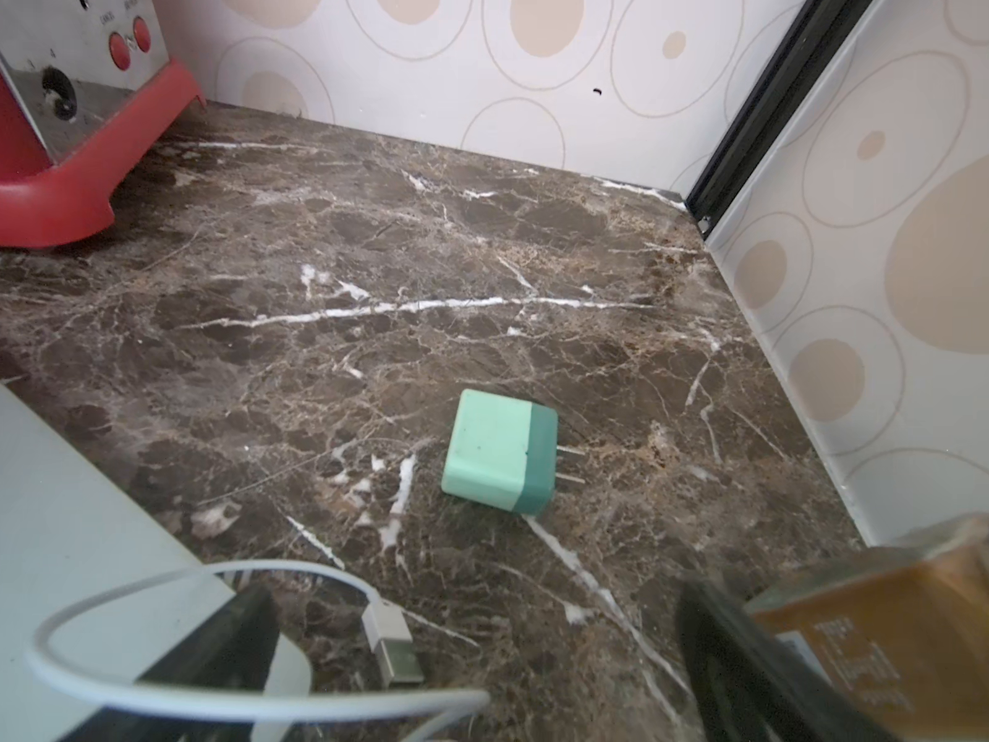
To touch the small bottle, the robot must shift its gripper 12.3 centimetres right, 2.0 centimetres down and 1.0 centimetres forward.
